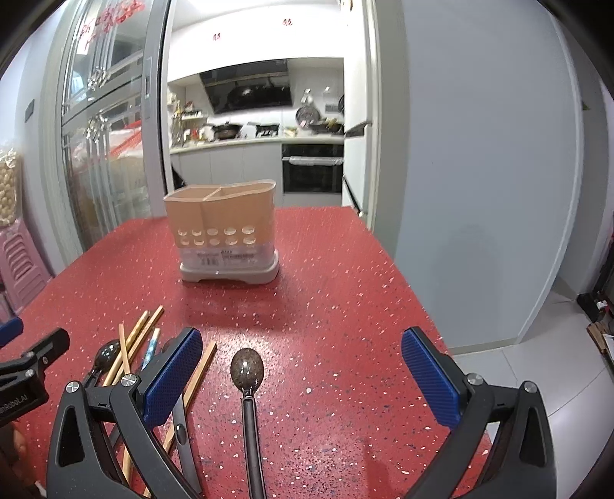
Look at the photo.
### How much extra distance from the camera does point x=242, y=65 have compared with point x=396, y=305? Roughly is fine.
roughly 1274 millimeters

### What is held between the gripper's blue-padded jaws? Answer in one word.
Nothing

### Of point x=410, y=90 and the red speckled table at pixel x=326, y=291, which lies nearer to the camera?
the red speckled table at pixel x=326, y=291

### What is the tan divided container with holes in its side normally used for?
It is normally used for holding utensils such as spoons and chopsticks while letting water drain.

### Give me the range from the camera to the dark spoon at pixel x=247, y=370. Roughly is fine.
roughly 198 millimeters

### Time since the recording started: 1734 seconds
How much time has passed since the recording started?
1734 seconds have passed since the recording started.

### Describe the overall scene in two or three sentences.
A red speckled tabletop holds a tan divided container, with spoons, chopsticks and other utensils lying in front of it. Open gripper jaws with blue pads reach in from the bottom of the view. Behind the table, a doorway with glass panels opens onto a kitchen with white cabinets, a black range hood and pans.

